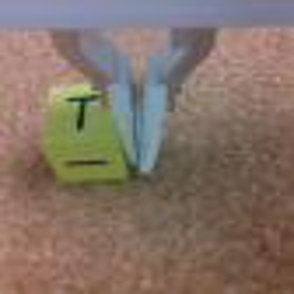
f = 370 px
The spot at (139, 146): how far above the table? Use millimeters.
19 millimetres.
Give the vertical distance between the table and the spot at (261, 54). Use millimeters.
0 millimetres.
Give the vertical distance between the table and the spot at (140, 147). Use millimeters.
20 millimetres.
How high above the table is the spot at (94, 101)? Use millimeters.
27 millimetres.
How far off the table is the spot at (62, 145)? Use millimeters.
21 millimetres.
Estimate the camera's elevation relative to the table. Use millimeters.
161 millimetres.
